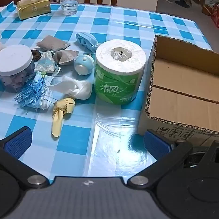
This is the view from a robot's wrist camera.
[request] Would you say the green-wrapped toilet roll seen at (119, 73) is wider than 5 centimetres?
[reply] Yes
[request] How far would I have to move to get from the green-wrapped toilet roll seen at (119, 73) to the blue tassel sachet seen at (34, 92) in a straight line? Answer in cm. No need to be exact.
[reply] Just about 18 centimetres.
